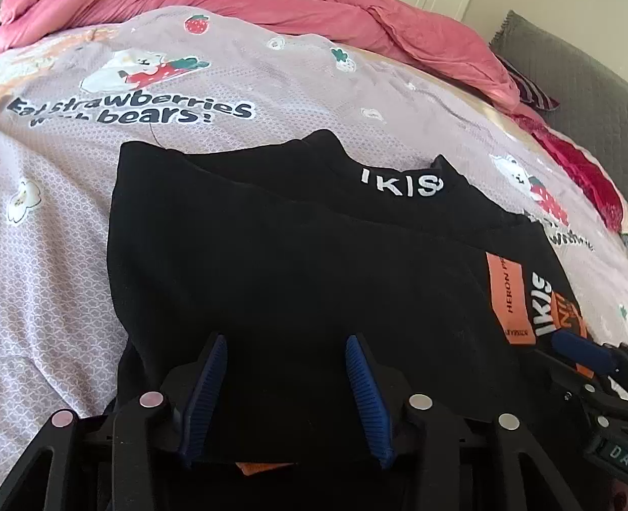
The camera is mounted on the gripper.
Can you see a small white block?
No.
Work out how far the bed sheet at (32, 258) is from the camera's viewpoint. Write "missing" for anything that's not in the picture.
About 106 millimeters.
